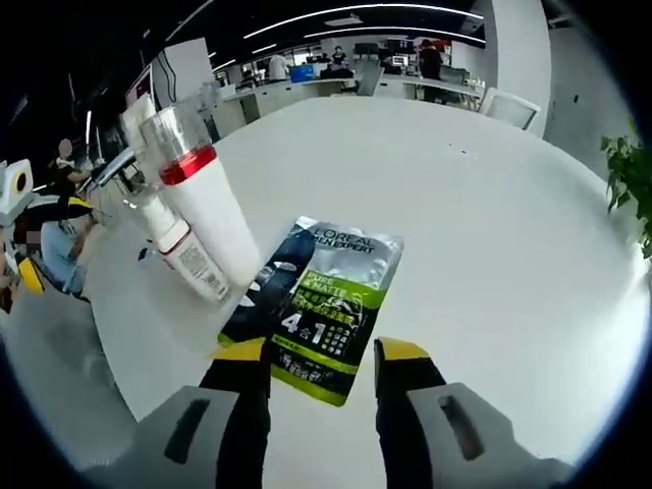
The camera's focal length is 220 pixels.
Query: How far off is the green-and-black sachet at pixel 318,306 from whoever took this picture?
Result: 6.6 inches
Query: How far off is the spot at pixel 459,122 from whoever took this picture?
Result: 19.2 inches
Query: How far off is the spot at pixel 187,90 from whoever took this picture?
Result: 97.6 inches
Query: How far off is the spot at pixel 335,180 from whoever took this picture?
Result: 11.8 inches
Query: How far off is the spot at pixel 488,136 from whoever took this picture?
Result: 16.3 inches
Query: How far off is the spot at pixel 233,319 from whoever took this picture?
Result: 6.7 inches
